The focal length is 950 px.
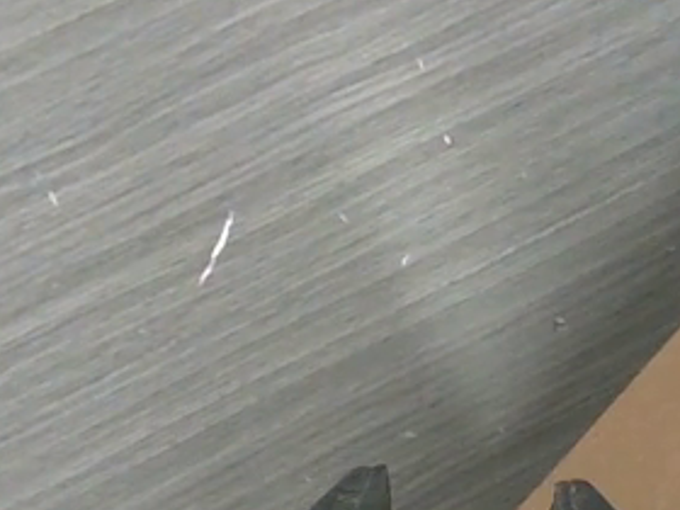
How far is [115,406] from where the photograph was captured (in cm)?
31.4

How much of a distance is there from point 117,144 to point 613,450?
0.695 feet

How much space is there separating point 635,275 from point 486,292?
49 mm

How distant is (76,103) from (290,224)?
0.081 m

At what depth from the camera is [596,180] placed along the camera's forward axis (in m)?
0.312

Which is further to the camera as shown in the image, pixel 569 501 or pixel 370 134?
pixel 370 134

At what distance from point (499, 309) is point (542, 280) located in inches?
0.68

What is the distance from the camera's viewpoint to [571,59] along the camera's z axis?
0.321m

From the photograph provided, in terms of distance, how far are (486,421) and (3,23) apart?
0.206m

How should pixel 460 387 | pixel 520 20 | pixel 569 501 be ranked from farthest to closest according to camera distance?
pixel 520 20, pixel 460 387, pixel 569 501

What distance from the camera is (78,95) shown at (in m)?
0.335

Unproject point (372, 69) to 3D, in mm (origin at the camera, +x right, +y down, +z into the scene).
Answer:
(12, -61, 327)

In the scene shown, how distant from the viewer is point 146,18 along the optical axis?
33.7cm

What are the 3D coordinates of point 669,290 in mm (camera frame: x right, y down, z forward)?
(108, 11, 303)

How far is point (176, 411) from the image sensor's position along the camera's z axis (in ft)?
1.022

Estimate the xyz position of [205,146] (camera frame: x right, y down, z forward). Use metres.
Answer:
(-0.043, -0.034, 0.327)

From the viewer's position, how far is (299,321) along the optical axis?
31.3 cm

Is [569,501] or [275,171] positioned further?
[275,171]

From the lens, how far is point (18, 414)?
0.317 metres

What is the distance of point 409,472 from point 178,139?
0.132m

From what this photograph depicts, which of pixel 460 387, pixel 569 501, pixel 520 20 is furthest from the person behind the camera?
pixel 520 20

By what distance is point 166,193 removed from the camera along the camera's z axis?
32.6cm
